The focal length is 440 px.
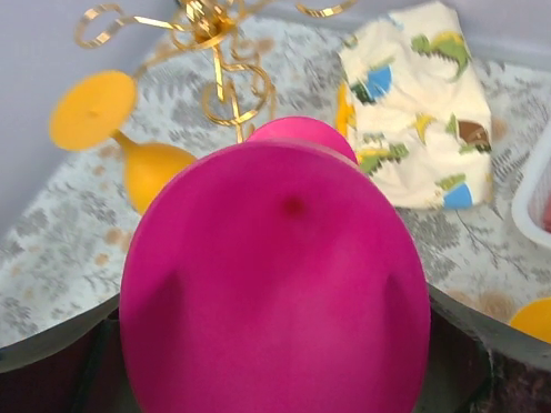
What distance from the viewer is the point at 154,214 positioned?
0.104 metres

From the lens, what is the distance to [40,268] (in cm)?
68.5

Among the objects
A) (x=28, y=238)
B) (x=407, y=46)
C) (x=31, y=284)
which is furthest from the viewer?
(x=28, y=238)

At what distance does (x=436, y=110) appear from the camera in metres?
0.553

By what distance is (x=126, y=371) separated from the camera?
3.85 inches

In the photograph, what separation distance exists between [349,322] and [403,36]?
581 mm

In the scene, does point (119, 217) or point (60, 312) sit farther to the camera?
point (119, 217)

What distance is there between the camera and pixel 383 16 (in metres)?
0.635

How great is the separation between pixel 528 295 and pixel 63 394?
0.496 m

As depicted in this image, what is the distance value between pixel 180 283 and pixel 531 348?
0.080 meters

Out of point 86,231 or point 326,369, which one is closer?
point 326,369

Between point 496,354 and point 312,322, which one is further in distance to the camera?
point 312,322

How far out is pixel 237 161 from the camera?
0.106 meters

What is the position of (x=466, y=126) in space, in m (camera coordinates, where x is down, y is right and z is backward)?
(-0.099, 0.233, -0.530)

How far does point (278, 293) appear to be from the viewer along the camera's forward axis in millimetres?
120

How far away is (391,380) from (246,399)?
0.121 feet

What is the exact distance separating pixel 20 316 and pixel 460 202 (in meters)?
0.640

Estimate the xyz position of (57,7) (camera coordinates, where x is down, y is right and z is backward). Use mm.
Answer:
(-335, -367, -744)

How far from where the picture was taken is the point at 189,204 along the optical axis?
0.108 metres

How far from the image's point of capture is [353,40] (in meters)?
0.645

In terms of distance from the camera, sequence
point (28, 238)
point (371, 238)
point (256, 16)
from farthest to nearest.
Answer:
1. point (256, 16)
2. point (28, 238)
3. point (371, 238)

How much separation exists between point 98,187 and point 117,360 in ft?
2.261

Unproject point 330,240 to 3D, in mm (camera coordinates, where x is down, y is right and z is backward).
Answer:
(9, 15, -119)
